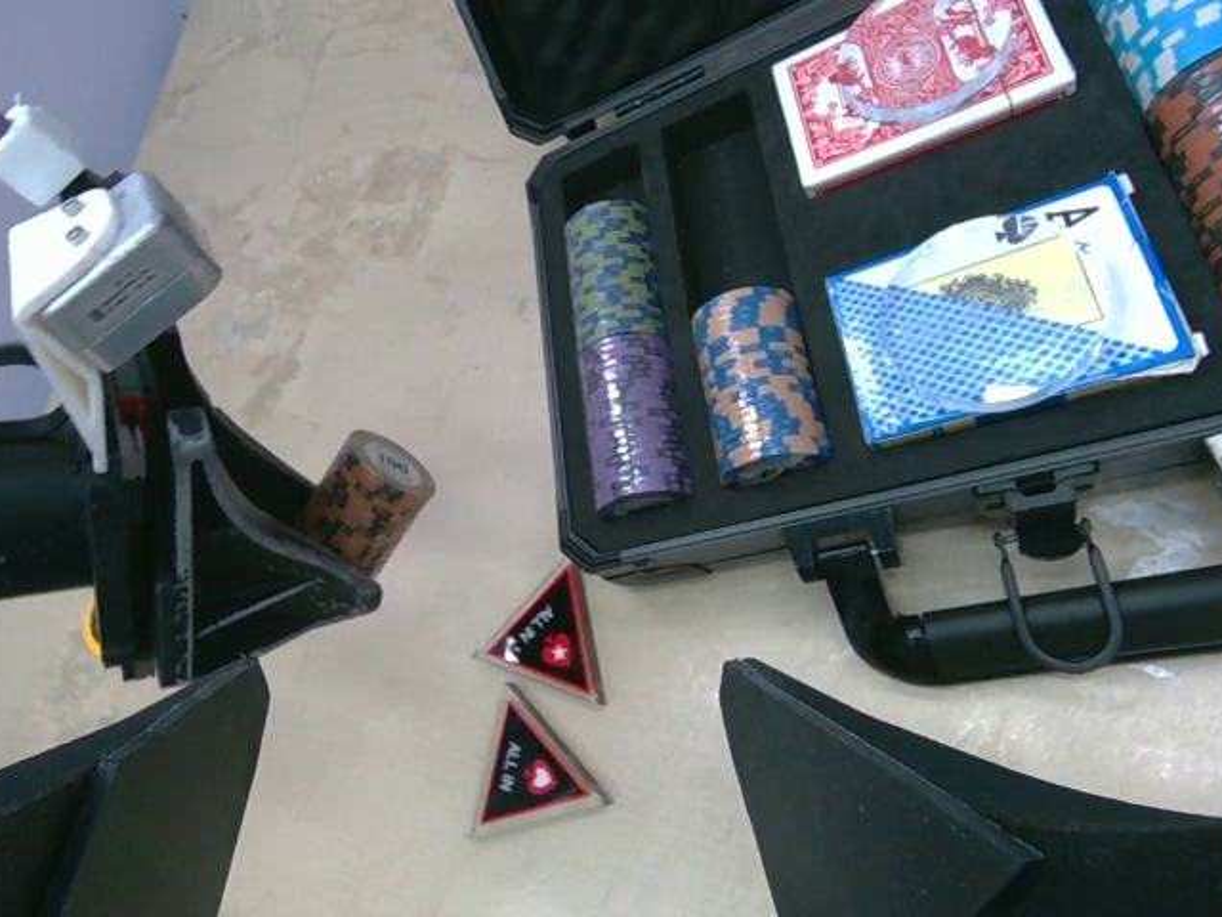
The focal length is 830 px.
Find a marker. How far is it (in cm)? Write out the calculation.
Position in the image: (541, 717)
Opposite edges: (508, 687), (541, 820)
Size in the image = sqrt((541 - 508)**2 + (820 - 687)**2) = 137 px
Real size ~ 5.9 cm
Distance = focal length * real size / size in the image = 830 * 5.9 / 137 = 35.7 cm
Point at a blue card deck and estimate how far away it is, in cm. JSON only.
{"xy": [1009, 308], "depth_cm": 25.8}
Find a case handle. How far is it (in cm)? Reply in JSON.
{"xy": [1085, 612], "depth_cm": 25.9}
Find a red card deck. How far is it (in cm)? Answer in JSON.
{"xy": [921, 63], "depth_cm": 30.0}
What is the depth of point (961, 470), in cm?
26.4
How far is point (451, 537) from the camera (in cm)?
43.3
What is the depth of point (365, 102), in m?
0.588
